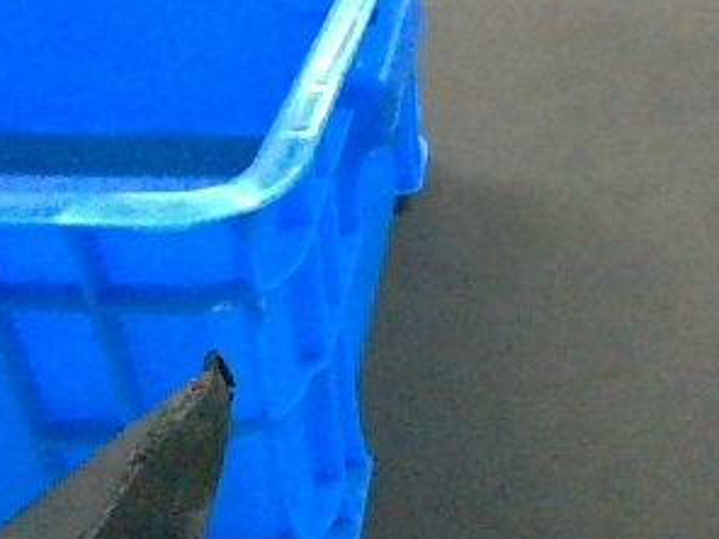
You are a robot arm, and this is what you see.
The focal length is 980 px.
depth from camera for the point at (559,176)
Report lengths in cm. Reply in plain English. The z-distance from the camera to the point at (559,176) is 55.8 cm.
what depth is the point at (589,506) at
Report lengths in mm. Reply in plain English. From where the picture was taken, the point at (589,506) is about 363 mm away.
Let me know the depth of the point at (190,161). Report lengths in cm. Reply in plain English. The point at (190,161) is at a depth of 56.1 cm.
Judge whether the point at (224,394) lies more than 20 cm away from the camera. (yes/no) no
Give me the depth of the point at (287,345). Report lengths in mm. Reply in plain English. The distance from the camera to the point at (287,345) is 287 mm.
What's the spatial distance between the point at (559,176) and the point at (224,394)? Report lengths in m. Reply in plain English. The real-world distance between the point at (559,176) and the point at (224,394) is approximately 0.474 m.
